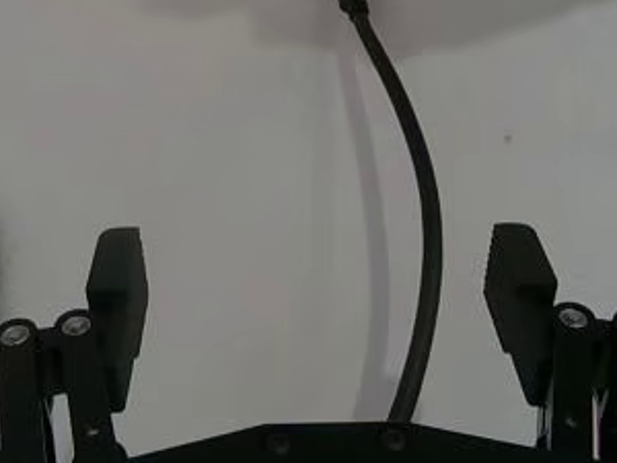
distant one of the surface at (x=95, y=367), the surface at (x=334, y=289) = surface at (x=334, y=289)
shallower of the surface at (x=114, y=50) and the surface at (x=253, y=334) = surface at (x=253, y=334)
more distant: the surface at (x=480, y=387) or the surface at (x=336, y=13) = surface at (x=336, y=13)
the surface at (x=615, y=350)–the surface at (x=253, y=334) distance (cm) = 15.4
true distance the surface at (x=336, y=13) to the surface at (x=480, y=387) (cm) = 15.7
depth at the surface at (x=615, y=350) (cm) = 14.6
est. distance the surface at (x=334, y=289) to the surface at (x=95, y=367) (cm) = 14.6
